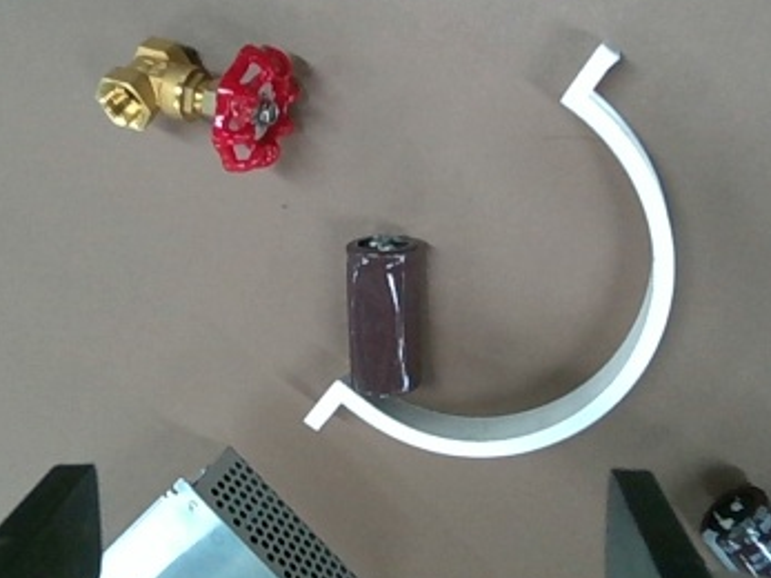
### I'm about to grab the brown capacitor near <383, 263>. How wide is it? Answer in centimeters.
Approximately 2.9 cm

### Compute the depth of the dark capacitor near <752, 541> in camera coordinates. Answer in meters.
Approximately 0.324 m

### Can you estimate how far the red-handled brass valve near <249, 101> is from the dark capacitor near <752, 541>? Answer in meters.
Approximately 0.252 m

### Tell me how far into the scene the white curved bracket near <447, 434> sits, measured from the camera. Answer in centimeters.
Approximately 35.6 cm

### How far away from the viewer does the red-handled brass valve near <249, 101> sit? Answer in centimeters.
Approximately 32.3 cm

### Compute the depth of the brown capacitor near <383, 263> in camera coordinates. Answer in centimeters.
Approximately 34.6 cm

